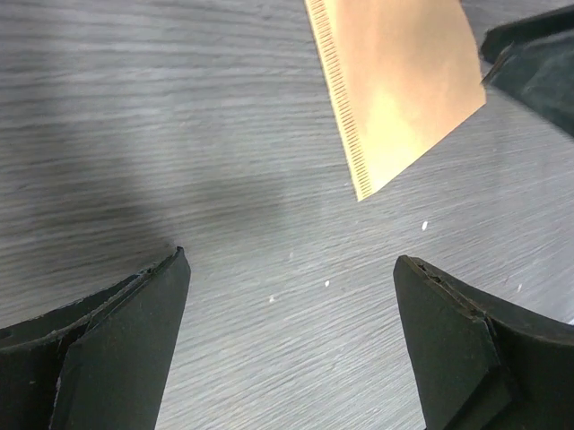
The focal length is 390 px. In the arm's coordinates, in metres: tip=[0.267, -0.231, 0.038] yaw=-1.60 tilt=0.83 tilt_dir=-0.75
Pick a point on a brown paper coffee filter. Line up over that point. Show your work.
Brown paper coffee filter: pixel (396, 47)
Going straight down, the gripper lands at: (254, 242)
Offset right in the image ≈ 0.081 m
Offset up in the image ≈ 0.086 m
Image right, in the arm's axes = (cos(yaw), sin(yaw)) = (cos(-1.60), sin(-1.60)) = (-0.029, -1.000)
Image up, in the arm's axes = (-sin(yaw), cos(yaw)) = (1.000, -0.029)
Move = offset right × image right + offset up × image up = 0.081 × (-0.029, -1.000) + 0.086 × (1.000, -0.029) = (0.084, -0.083) m
New position = tip + move = (0.267, -0.231) + (0.084, -0.083) = (0.351, -0.314) m
Distance to move = √(0.084² + (-0.083)²) = 0.118 m
Lined up before the move (within 0.02 m)? 0.118 ≥ 0.02, so no
